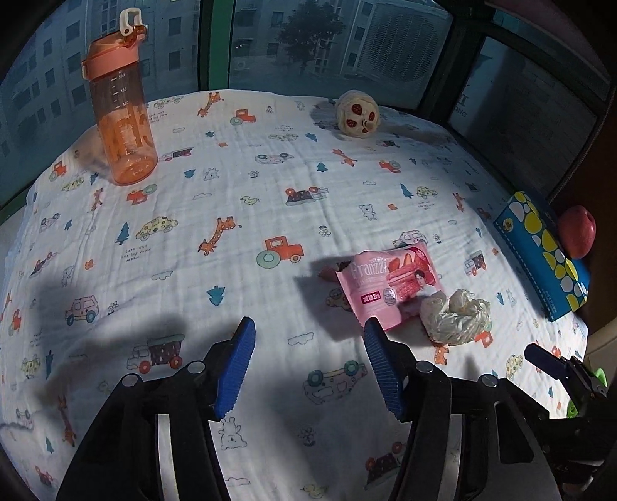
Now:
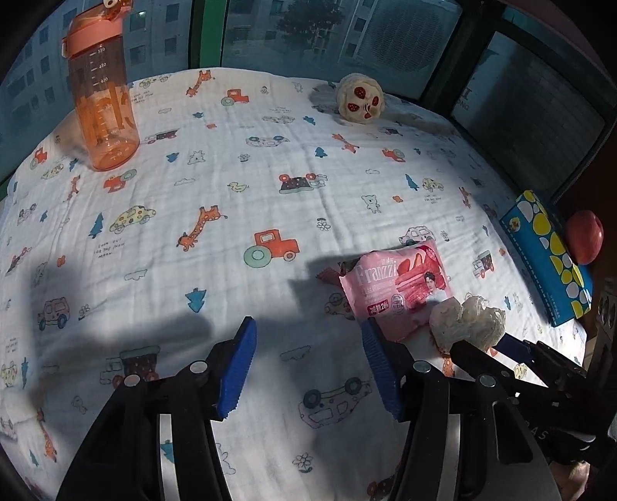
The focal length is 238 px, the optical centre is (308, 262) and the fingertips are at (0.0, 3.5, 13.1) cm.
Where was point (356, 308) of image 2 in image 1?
[352, 299]
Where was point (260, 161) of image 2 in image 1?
[268, 177]
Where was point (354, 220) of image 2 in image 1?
[352, 227]
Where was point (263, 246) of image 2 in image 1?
[272, 251]
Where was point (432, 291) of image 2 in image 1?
[422, 287]
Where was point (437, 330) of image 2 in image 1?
[426, 320]
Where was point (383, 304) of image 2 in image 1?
[375, 295]
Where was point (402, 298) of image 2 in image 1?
[394, 292]
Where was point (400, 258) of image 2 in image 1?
[390, 257]
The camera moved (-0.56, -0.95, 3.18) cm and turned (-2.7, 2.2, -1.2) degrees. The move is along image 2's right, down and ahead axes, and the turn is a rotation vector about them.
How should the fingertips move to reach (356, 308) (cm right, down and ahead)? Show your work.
Match in image 1: (352, 299)
Lens distortion: small
Without the rotation = (352, 299) rotated by (2.7, -2.2, 1.2) degrees = (342, 288)
Disparity in y = 288 - 308 = -20 px
Pixels from centre = 288 - 262 = 26 px
Depth = (focal length * move down - pixels from centre * move ahead) / disparity = (238 * (-0.95) - 26 * 3.18) / (-20) = (-226.1 - 82.68) / (-20) = -308.78 / (-20) = 15.4 cm
Right of the camera = (x - centre x) * depth / focal length = (356 - 308) * 15.4 / 238 = 3.1 cm
Down from the camera = (y - centre y) * depth / focal length = (308 - 262) * 15.4 / 238 = 3.0 cm
From the fingertips = (right, down, depth) - fingertips = (3.1, 3.0, 15.4) - (0.0, 3.5, 13.1) = (3.1, -0.5, 2.3) cm
Between the fingers? no
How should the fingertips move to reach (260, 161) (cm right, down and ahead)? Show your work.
Match in image 1: (268, 177)
Lens distortion: small
Without the rotation = (268, 177) rotated by (2.7, -2.2, 1.2) degrees = (260, 163)
Disparity in y = 163 - 161 = 2 px, too small to triangulate
Depth ≈ 24.1 cm
Right of the camera ≈ -5.2 cm
Down from the camera ≈ -11.1 cm
From the fingertips = (right, down, depth) - fingertips = (-5.2, -11.1, 24.1) - (0.0, 3.5, 13.1) = (-5.2, -14.6, 11.0) cm
Between the fingers? no
